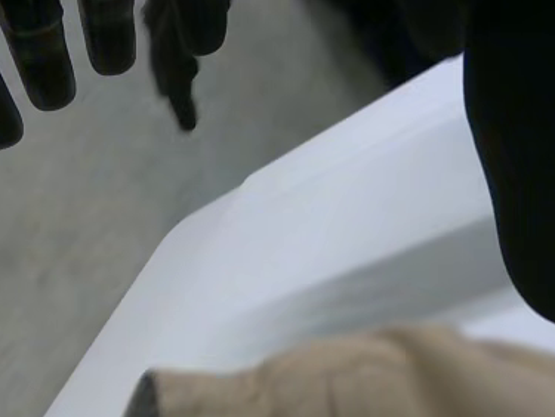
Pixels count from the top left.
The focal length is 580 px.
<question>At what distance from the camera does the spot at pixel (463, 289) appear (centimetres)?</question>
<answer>35.0 centimeters</answer>
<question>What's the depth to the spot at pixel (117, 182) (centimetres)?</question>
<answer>89.6 centimeters</answer>
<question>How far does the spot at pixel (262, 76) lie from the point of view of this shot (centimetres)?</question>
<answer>133.5 centimeters</answer>
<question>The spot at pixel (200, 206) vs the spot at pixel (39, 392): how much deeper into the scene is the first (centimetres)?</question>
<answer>35.2 centimeters</answer>
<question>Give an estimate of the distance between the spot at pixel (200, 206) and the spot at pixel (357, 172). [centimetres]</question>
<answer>47.8 centimeters</answer>
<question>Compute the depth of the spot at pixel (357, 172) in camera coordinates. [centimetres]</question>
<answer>59.2 centimeters</answer>
